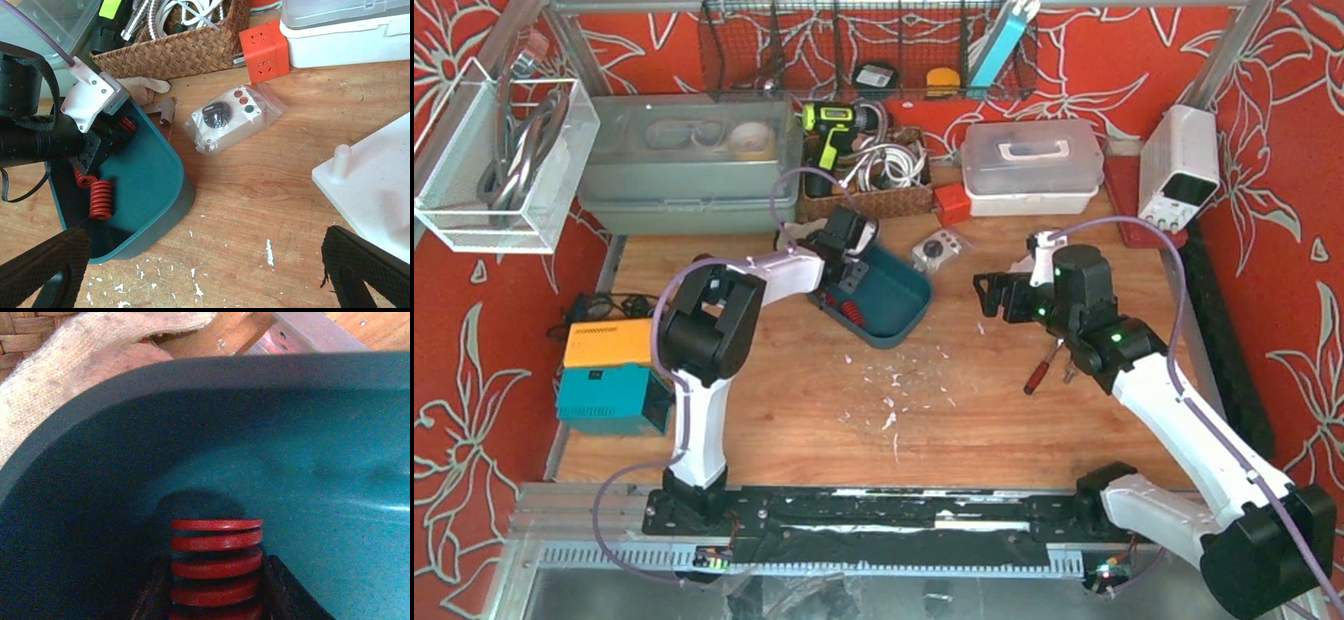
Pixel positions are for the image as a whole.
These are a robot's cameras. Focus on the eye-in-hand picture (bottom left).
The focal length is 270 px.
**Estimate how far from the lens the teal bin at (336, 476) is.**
About 8.1cm.

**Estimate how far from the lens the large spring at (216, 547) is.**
About 7.6cm.

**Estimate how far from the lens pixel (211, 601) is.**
About 7.3cm.

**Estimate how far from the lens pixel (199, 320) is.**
About 10.8cm.

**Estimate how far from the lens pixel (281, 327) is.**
About 9.1cm.

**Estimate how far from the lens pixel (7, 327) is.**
About 9.8cm.

